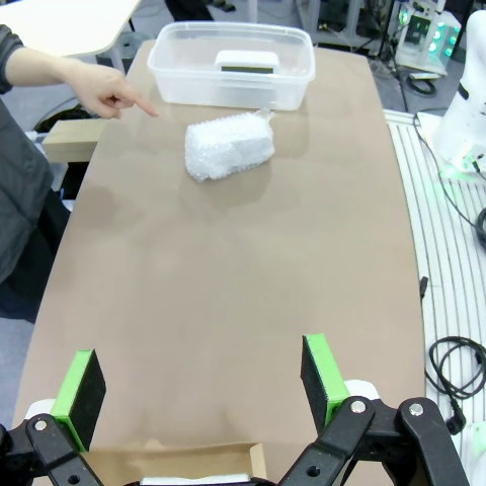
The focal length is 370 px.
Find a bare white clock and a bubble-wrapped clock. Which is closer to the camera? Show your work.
Bare white clock: at (245, 61), depth ≈ 69.5 cm
Bubble-wrapped clock: at (227, 149), depth ≈ 57.8 cm
Depths: 57.8 < 69.5
Closer to the camera: bubble-wrapped clock
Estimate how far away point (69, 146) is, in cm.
165.3
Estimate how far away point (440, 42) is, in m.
2.100
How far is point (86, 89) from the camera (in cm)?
53.7
